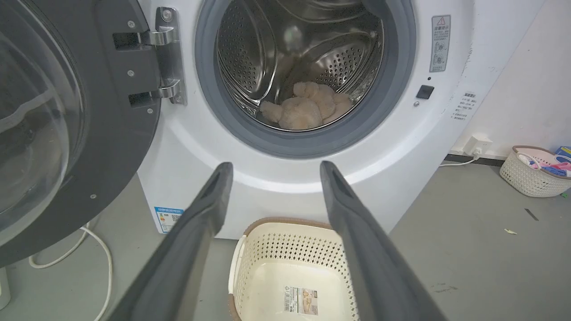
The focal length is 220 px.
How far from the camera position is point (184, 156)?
1.381ft

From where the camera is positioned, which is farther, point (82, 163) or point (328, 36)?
point (328, 36)

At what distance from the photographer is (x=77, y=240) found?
55.9 cm

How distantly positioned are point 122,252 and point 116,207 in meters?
0.163

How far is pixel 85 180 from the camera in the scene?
298 millimetres

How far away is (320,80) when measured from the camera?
0.720 meters

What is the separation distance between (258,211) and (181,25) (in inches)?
15.50

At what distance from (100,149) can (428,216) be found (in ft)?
3.154

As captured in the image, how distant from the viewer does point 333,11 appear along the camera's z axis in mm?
607

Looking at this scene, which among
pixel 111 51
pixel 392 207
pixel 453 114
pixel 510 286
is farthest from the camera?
pixel 510 286

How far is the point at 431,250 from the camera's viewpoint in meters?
0.675

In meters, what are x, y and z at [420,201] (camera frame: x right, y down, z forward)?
(0.554, 0.183, 0.844)

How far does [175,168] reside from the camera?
1.441 ft

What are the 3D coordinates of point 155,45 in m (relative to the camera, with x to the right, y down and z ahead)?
(-0.169, -0.149, 0.290)

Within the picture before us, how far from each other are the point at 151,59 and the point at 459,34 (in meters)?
0.437

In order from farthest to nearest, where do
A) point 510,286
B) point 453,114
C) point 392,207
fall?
point 510,286
point 392,207
point 453,114

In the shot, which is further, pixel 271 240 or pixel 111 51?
pixel 271 240

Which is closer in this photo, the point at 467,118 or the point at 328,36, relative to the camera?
the point at 467,118

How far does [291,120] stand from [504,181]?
117.3 cm

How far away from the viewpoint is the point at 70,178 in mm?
281

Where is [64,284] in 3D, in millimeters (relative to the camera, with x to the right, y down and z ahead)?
(-500, 300, 477)

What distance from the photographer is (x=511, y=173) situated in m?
1.002

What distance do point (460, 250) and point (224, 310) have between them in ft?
2.452
